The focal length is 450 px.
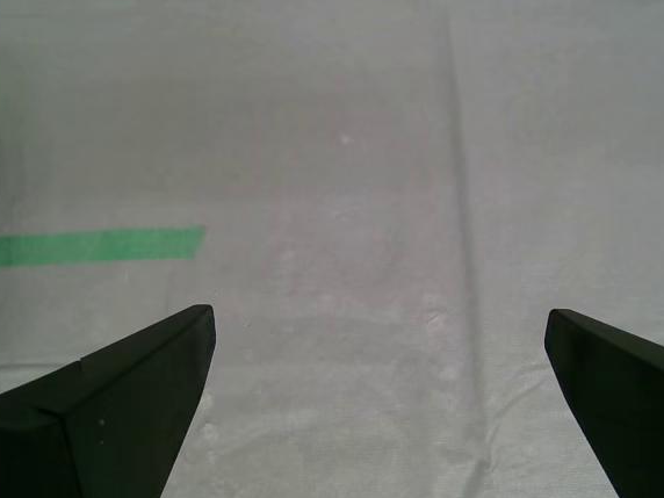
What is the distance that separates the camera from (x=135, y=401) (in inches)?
2.87

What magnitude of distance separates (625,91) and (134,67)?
32.4cm

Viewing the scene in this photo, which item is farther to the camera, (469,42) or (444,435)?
(469,42)

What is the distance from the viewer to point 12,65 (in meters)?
0.290

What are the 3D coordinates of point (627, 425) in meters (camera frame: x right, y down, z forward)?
(0.053, 0.032, 0.079)

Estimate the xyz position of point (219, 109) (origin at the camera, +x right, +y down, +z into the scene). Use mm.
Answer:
(-71, -89, 287)

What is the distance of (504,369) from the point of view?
271mm

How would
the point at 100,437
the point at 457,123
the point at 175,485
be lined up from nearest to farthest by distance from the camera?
the point at 100,437, the point at 175,485, the point at 457,123

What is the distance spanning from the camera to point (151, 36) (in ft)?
0.959

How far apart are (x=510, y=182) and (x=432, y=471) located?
18.3 centimetres

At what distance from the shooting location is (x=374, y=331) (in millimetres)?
272

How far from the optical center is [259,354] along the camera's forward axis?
0.270 metres

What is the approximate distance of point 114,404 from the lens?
0.067 metres

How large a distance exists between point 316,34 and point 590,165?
0.198 meters

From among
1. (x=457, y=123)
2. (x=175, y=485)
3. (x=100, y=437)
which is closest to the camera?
(x=100, y=437)

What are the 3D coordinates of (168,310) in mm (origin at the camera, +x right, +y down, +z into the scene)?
(-98, 37, 272)

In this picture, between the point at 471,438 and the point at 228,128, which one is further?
the point at 228,128

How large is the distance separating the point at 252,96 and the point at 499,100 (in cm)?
16.1

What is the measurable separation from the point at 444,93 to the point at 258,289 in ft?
0.568

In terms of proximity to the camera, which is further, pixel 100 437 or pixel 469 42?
pixel 469 42

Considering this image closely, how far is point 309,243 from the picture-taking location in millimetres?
278

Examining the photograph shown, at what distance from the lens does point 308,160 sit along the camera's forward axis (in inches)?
11.16

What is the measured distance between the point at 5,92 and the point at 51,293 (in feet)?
0.438
